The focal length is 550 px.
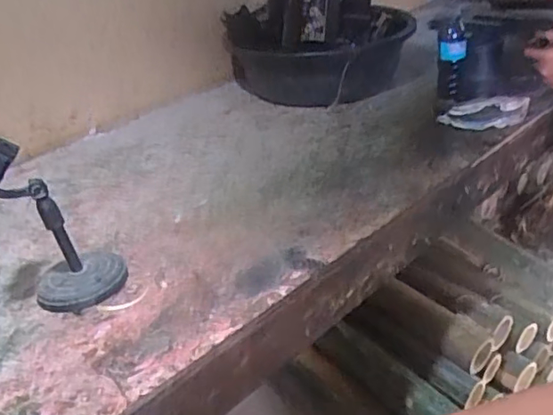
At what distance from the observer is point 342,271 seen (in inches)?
29.07

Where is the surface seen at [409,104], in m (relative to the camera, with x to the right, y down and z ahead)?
(0.295, -0.229, 1.218)

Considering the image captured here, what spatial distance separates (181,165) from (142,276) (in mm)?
340

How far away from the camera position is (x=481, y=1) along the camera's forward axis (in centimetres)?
229.3

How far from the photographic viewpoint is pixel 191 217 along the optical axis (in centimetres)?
84.2

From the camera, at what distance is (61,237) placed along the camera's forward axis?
2.237ft

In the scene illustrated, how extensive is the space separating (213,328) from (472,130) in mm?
674

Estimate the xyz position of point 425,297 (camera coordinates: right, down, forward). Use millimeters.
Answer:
(292, 177, 1073)

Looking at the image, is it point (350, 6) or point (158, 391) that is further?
point (350, 6)

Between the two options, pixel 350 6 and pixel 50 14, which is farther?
pixel 350 6

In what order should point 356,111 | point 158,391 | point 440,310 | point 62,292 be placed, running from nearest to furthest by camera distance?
point 158,391, point 62,292, point 440,310, point 356,111

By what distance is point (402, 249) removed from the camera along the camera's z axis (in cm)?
84.0

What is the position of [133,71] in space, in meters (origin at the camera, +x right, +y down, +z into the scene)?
(-0.306, -0.290, 1.203)

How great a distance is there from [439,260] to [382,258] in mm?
484

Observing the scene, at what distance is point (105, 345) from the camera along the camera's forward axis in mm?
612

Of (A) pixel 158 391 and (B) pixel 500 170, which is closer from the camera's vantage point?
(A) pixel 158 391

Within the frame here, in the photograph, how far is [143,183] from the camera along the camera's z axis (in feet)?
3.148

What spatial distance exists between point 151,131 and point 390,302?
1.947 ft

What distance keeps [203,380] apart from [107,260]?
0.219 metres

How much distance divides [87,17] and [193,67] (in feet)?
0.938

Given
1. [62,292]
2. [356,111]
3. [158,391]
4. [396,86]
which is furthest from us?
[396,86]

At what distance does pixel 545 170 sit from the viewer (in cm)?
180.1

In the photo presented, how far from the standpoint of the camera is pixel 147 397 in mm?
547
